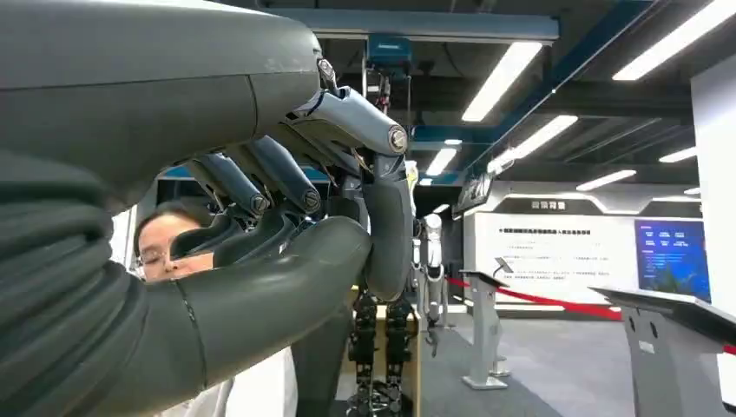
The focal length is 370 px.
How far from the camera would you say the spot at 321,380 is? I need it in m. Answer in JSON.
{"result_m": 0.87}

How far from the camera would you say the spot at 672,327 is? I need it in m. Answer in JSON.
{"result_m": 1.06}

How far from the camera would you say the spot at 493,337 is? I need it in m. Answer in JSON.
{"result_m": 2.93}

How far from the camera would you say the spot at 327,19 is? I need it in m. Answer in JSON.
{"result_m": 2.44}

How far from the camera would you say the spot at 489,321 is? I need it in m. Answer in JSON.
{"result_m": 2.94}

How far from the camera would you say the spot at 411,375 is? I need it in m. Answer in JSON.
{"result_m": 2.29}

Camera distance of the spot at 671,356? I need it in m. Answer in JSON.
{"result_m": 1.05}

